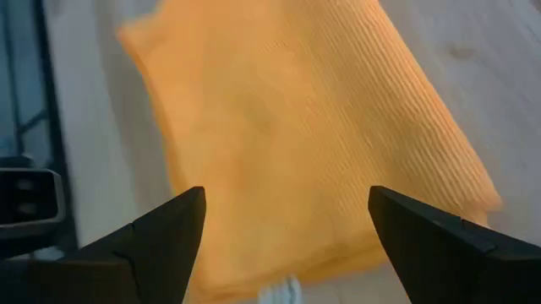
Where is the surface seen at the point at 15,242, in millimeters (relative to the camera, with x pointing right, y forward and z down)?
(-180, 194, 64)

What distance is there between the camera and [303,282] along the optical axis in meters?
0.139

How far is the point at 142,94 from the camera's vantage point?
211mm

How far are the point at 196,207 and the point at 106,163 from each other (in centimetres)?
16.6

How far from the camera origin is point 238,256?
0.148 metres

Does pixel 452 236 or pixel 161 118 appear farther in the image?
pixel 161 118

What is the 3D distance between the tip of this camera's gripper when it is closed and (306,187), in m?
0.033

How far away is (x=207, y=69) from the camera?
0.573ft

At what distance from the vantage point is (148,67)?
0.183 m

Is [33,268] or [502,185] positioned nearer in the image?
[33,268]

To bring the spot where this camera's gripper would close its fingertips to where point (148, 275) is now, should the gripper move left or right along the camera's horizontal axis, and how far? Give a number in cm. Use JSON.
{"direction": "left", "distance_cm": 3.8}

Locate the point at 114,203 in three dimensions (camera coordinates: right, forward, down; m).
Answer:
(-0.118, 0.209, 0.039)

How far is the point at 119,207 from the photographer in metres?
0.206

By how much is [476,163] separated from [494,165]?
20mm

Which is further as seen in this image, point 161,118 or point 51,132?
point 51,132

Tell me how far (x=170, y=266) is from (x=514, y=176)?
14.0cm

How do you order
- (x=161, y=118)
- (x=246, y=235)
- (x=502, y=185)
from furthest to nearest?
(x=161, y=118), (x=246, y=235), (x=502, y=185)

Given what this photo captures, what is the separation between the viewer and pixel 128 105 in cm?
21.6

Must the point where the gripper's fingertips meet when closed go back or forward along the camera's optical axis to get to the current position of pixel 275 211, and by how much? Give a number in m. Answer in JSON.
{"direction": "forward", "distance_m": 0.036}

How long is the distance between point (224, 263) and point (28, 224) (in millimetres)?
153

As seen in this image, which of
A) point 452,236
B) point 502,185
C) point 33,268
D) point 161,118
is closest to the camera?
point 33,268

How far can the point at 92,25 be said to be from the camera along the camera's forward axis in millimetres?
248

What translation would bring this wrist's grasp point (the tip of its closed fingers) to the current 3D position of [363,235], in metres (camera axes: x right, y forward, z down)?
(0.033, 0.017, 0.020)

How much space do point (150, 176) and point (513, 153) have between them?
0.680 ft

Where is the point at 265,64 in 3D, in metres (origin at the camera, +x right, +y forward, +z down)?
(-0.003, 0.161, -0.051)

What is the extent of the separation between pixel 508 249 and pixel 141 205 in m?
0.200

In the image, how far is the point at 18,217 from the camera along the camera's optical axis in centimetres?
19.0
